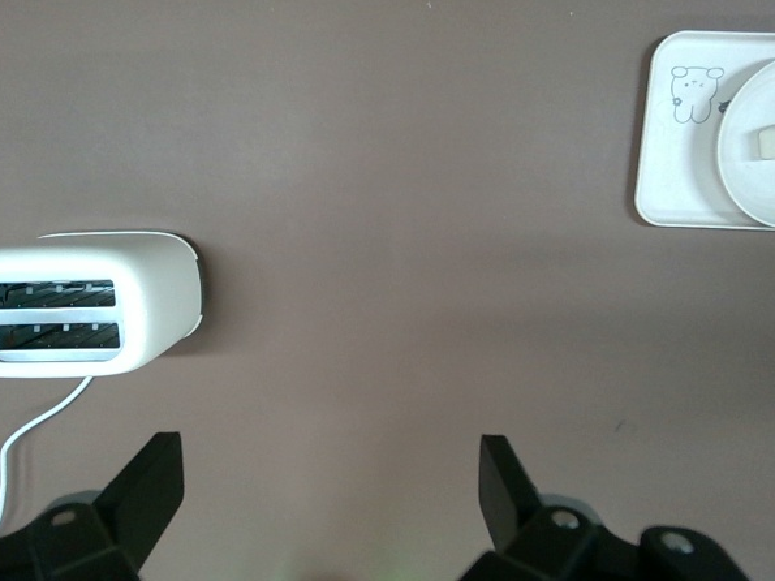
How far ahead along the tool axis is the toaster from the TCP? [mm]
335 mm.
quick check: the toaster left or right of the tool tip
Left.
